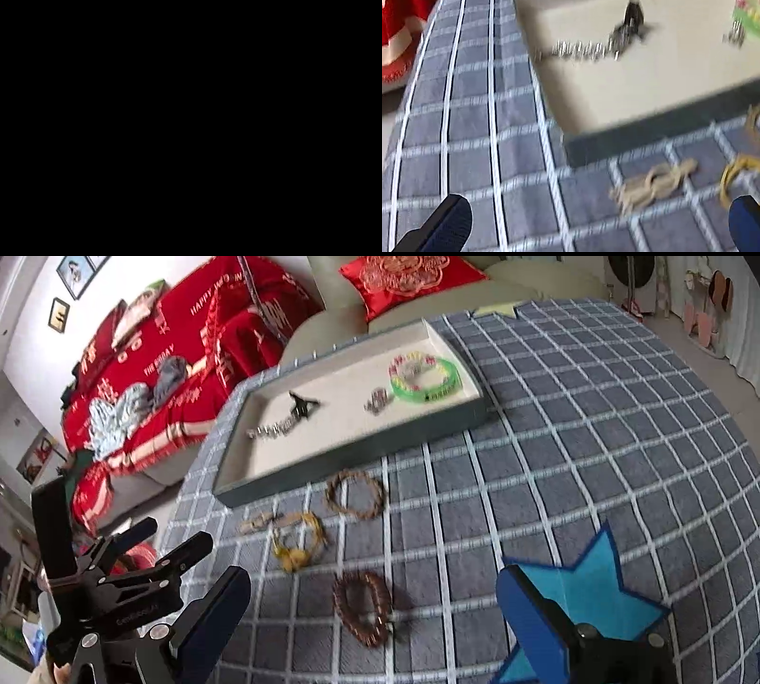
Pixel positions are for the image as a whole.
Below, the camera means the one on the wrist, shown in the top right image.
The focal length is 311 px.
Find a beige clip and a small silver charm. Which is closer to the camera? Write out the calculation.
Beige clip: pixel (655, 184), depth ≈ 18.4 cm
Small silver charm: pixel (735, 33), depth ≈ 27.9 cm
Depths: 18.4 < 27.9
Closer: beige clip
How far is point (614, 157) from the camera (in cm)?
20.0
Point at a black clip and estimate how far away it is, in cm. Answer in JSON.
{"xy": [635, 13], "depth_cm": 27.1}
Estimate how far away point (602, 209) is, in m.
0.177
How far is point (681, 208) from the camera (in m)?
0.173
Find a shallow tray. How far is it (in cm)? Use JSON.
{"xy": [697, 116], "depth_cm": 20.2}
